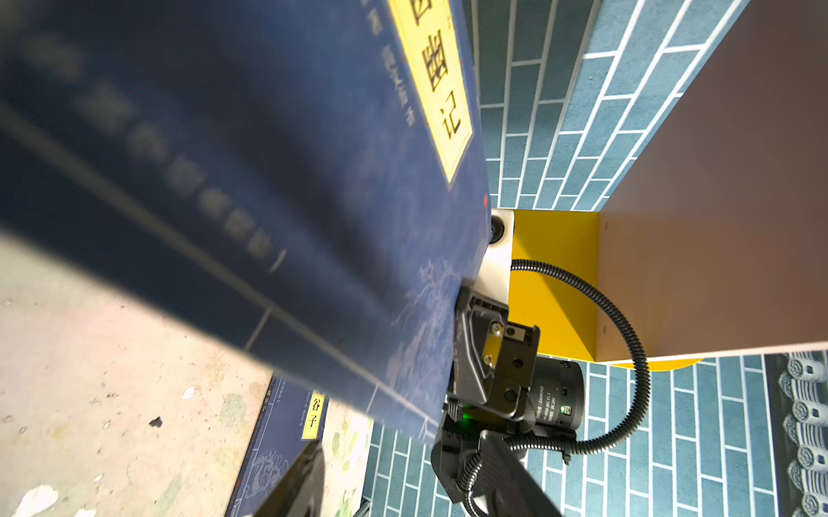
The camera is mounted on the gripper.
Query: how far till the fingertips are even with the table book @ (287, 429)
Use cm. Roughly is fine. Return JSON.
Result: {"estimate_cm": 21}
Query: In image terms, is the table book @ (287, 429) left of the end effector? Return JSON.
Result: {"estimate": true}
